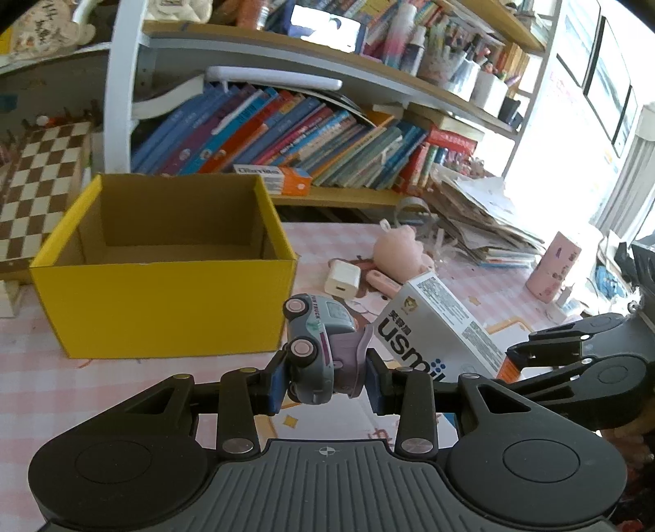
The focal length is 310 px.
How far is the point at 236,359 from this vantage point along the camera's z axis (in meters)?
0.300

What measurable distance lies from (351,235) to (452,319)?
412 millimetres

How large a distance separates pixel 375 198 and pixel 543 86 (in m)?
0.621

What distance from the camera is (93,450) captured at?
4.7 centimetres

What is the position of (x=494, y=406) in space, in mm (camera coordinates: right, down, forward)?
(51, 38, 78)

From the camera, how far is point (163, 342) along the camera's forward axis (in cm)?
25.8

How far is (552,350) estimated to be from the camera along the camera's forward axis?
17.3 centimetres

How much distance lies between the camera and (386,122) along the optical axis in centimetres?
58.8

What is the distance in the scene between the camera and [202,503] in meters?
0.041

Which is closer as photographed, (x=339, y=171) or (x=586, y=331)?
(x=586, y=331)

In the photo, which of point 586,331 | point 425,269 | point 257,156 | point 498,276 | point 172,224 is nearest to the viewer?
point 586,331

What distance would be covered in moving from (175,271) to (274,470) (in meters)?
0.203

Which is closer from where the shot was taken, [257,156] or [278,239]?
[278,239]

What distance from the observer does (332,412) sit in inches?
11.06

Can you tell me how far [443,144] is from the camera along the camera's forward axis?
735 millimetres

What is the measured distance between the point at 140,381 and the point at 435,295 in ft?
0.899

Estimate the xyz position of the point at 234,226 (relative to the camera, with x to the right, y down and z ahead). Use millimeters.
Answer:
(-139, -82, 431)

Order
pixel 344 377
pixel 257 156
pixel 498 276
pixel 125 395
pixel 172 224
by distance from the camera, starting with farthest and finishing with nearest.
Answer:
pixel 498 276 > pixel 257 156 > pixel 172 224 > pixel 125 395 > pixel 344 377

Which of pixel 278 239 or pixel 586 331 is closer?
pixel 586 331

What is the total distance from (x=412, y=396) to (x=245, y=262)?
0.606 feet

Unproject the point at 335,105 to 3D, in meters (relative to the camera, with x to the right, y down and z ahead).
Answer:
(0.012, -0.359, 0.545)

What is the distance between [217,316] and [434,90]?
595 mm

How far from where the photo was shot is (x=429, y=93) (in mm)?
567
